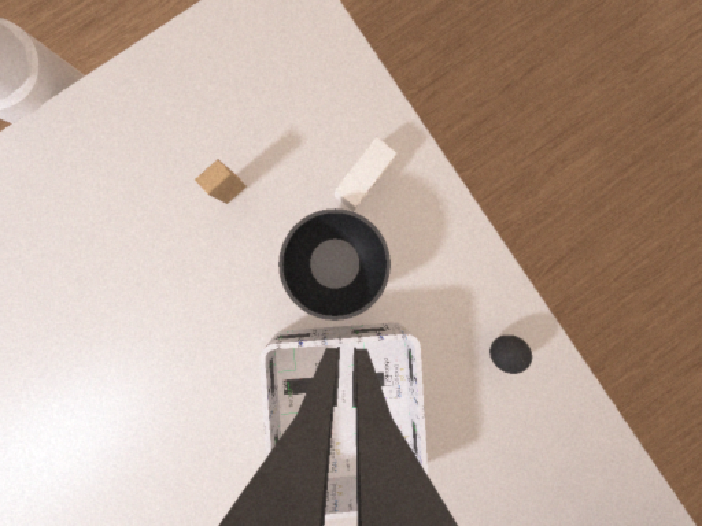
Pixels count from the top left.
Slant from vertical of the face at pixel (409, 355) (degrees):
3°
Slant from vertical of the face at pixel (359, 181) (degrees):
90°
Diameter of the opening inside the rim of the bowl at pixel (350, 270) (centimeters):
9 cm
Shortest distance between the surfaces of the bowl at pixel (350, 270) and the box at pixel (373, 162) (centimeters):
1 cm
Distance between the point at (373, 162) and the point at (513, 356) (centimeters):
24 cm
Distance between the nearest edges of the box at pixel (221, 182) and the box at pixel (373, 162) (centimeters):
9 cm
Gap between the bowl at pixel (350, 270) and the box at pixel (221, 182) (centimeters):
7 cm
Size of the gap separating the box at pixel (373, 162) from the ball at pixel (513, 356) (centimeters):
20 cm
